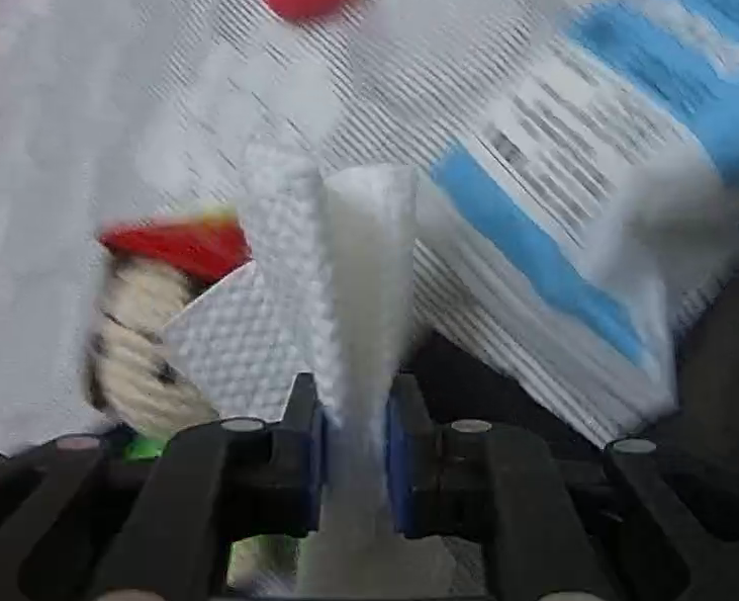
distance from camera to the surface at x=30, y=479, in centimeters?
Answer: It's 8.1 centimeters away.
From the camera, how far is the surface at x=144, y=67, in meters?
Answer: About 0.347 meters.
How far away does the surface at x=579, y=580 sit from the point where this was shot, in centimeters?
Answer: About 6.4 centimeters from the camera.
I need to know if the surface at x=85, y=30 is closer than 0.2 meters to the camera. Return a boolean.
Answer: False
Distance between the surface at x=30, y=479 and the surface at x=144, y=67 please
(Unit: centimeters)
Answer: Roughly 30.6 centimeters.
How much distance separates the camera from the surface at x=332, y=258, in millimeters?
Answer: Depth: 134 millimeters.
